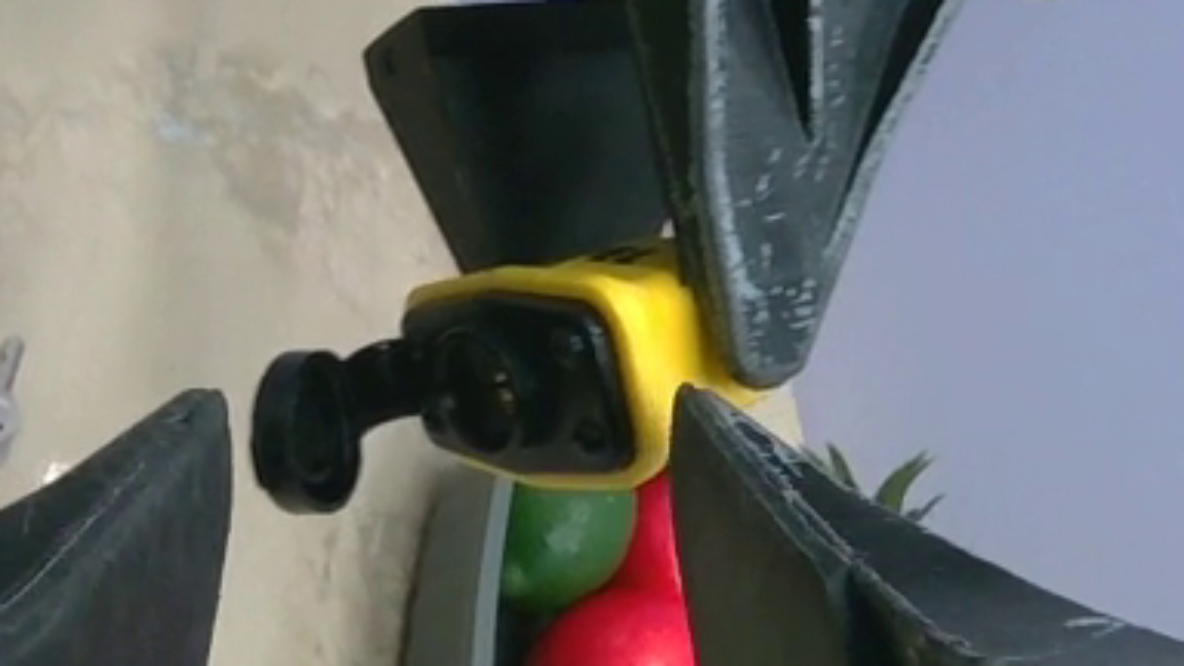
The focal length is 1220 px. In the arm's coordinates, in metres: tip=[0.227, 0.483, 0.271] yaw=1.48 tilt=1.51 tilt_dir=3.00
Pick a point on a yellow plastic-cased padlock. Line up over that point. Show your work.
Yellow plastic-cased padlock: pixel (630, 282)
Spot straight below the gripper: (351, 463)
Offset right in the picture ≈ 0.014 m
Offset up in the picture ≈ 0.017 m
Picture right, in the arm's axes = (cos(yaw), sin(yaw)) = (cos(1.48), sin(1.48)) = (0.091, 0.996)
Picture up, in the arm's axes = (-sin(yaw), cos(yaw)) = (-0.996, 0.091)
Move = offset right · picture right + offset up · picture up = 0.014 · (0.091, 0.996) + 0.017 · (-0.996, 0.091) = (-0.016, 0.015) m
Goal = tip + move = (0.227, 0.483) + (-0.016, 0.015) = (0.211, 0.498) m
Length of the move = √((-0.016)² + 0.015²) = 0.022 m
Already lined up (within 0.02 m)? 0.022 ≥ 0.02, so no
